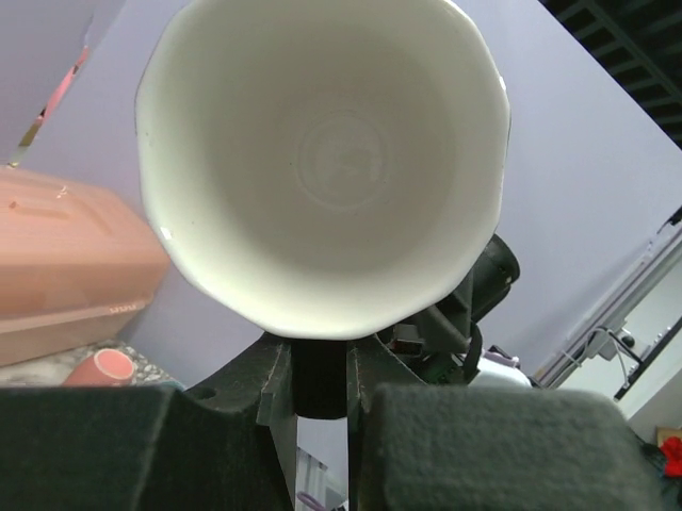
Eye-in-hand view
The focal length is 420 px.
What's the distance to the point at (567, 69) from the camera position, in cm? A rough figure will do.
Approx. 72 centimeters
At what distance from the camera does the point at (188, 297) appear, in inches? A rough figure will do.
Approx. 32 inches
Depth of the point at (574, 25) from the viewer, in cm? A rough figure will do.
Approx. 242 centimeters
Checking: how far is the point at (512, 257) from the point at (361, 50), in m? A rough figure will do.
Approx. 0.26 meters
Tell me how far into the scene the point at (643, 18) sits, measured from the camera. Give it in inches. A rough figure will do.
Approx. 84 inches
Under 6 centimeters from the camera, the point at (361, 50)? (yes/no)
No
